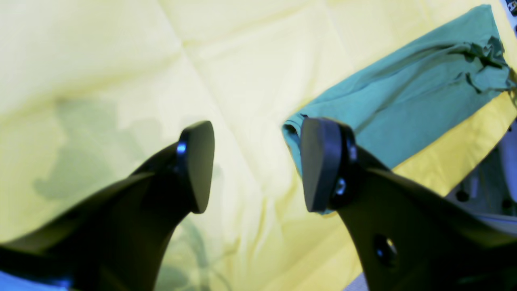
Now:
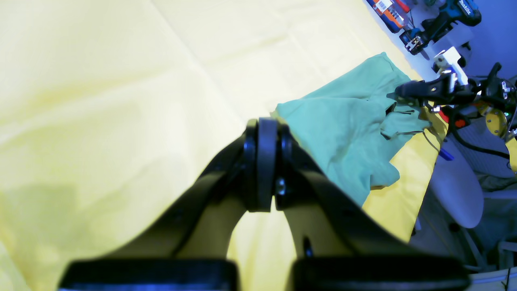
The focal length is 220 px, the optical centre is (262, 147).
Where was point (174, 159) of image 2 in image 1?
[300, 80]
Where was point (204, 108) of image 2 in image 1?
[322, 43]
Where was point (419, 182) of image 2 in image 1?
[490, 138]
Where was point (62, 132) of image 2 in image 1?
[240, 52]
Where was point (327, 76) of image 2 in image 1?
[430, 21]
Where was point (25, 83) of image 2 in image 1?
[219, 14]
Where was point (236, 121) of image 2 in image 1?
[343, 57]
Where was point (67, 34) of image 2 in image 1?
out of view
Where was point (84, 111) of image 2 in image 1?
[250, 38]
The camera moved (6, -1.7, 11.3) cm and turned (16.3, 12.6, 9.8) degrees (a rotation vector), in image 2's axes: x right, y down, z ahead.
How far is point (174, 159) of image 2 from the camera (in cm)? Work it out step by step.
Match in image 1: (300, 80)
Lens distortion: small
Without the rotation = (300, 80) rotated by (-16.3, -12.6, -9.8) degrees = (244, 144)
Parallax in x = 244 - 174 = 70 px
Pixels from centre = 244 - 262 = -18 px
Depth = (focal length * move right - pixels from centre * move ahead) / parallax = (220 * 6 - (-18) * 11.3) / 70 = (1320 - (-203.4)) / 70 = 1523.4 / 70 = 21.8 cm
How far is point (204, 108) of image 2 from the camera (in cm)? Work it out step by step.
Match in image 1: (322, 43)
Lens distortion: small
Without the rotation = (322, 43) rotated by (-16.3, -12.6, -9.8) degrees = (258, 110)
Parallax in x = 258 - 204 = 54 px
Pixels from centre = 258 - 262 = -4 px
Depth = (focal length * move right - pixels from centre * move ahead) / parallax = (220 * 6 - (-4) * 11.3) / 54 = (1320 - (-45.2)) / 54 = 1365.2 / 54 = 25.3 cm
